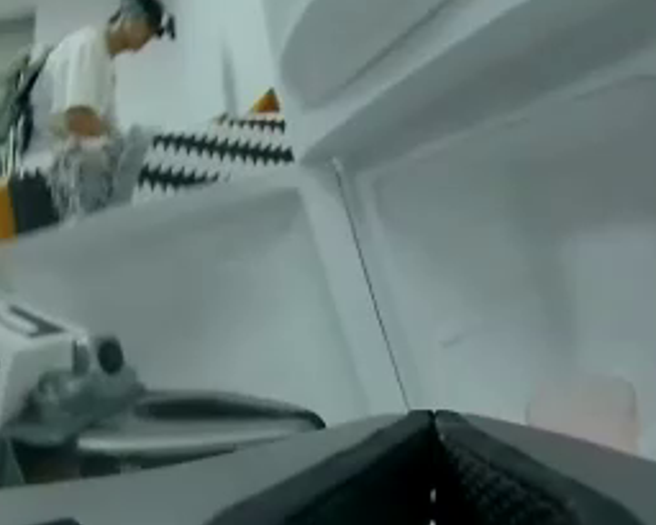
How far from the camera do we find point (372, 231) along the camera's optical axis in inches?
13.03

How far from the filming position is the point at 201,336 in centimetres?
32.3

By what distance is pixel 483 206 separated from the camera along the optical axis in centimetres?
35.6

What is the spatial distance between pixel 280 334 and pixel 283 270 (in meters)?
0.055

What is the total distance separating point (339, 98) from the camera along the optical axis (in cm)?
23.1

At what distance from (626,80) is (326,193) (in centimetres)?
24.0

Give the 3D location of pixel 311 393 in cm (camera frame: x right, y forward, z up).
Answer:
(-1.8, 35.3, -11.7)

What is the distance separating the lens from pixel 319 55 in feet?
0.707

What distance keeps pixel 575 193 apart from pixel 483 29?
0.239 metres

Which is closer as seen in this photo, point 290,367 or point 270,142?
point 290,367

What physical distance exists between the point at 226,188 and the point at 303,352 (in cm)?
15.2

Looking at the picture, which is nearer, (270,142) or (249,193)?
(249,193)

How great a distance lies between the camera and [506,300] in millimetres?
370

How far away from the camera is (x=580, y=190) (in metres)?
0.296

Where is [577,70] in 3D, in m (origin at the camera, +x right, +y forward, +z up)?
(0.106, 0.134, 0.086)

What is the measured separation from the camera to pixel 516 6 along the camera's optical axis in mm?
113

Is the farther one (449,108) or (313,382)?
(313,382)
